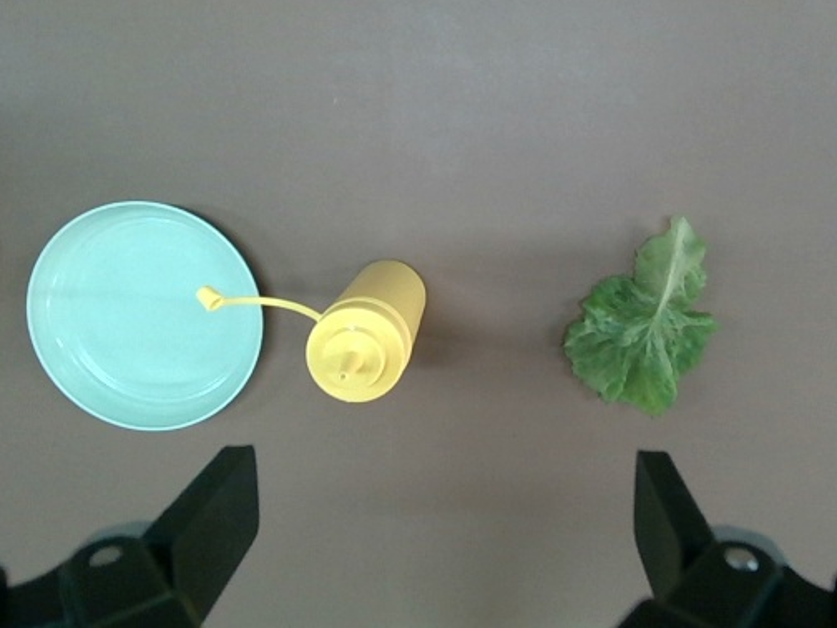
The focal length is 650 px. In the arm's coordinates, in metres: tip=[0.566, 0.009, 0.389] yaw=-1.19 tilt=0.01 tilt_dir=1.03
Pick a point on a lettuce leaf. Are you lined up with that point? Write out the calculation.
Lettuce leaf: pixel (636, 338)
Where the gripper would land: (482, 253)
Offset right in the picture ≈ 0.130 m
Offset up in the picture ≈ -0.071 m
Picture right, in the arm's axes = (cos(yaw), sin(yaw)) = (cos(-1.19), sin(-1.19)) = (0.372, -0.928)
Picture up, in the arm's axes = (-sin(yaw), cos(yaw)) = (0.928, 0.372)
Move = offset right × picture right + offset up × picture up = 0.130 × (0.372, -0.928) + (-0.071) × (0.928, 0.372) = (-0.018, -0.147) m
New position = tip + move = (0.566, 0.009) + (-0.018, -0.147) = (0.548, -0.138) m
Length of the move = √((-0.018)² + (-0.147)²) = 0.148 m
Lined up (within 0.02 m)? 0.148 ≥ 0.02, so no
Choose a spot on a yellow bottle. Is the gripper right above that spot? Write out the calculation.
Yellow bottle: pixel (361, 344)
Where the gripper would land: (482, 253)
Offset right in the picture ≈ -0.071 m
Offset up in the picture ≈ -0.032 m
Picture right, in the arm's axes = (cos(yaw), sin(yaw)) = (cos(-1.19), sin(-1.19)) = (0.372, -0.928)
Picture up, in the arm's axes = (-sin(yaw), cos(yaw)) = (0.928, 0.372)
Move = offset right × picture right + offset up × picture up = -0.071 × (0.372, -0.928) + (-0.032) × (0.928, 0.372) = (-0.056, 0.054) m
New position = tip + move = (0.566, 0.009) + (-0.056, 0.054) = (0.510, 0.063) m
Length of the move = √((-0.056)² + 0.054²) = 0.078 m
Lined up (within 0.02 m)? 0.078 ≥ 0.02, so no
